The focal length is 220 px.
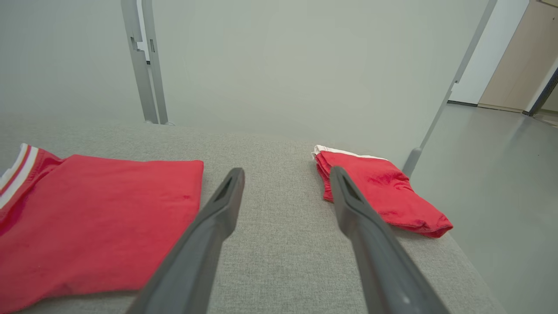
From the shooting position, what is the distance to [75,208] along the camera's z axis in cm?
19.7

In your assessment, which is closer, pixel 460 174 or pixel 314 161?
pixel 314 161

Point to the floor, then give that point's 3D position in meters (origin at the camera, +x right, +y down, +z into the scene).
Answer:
[501,175], at (1.552, 0.128, 1.420)

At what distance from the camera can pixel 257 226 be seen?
250 millimetres

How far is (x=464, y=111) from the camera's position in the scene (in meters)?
2.605

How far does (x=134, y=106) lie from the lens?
2.360ft

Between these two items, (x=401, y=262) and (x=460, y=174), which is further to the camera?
(x=460, y=174)

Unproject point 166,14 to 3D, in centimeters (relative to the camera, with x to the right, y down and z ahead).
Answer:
(-31.2, -40.1, 59.0)

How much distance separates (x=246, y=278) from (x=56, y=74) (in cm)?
89.2

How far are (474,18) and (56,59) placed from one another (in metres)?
1.280

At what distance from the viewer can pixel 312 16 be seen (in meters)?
0.605

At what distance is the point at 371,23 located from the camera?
61.5 cm

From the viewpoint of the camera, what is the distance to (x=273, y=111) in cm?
74.4

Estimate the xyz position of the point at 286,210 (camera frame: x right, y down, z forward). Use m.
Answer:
(0.011, 0.070, 0.277)

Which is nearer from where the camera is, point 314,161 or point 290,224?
point 290,224

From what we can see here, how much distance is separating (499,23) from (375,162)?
333.8 centimetres

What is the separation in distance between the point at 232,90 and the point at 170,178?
0.522 m

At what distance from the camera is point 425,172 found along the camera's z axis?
134.1cm
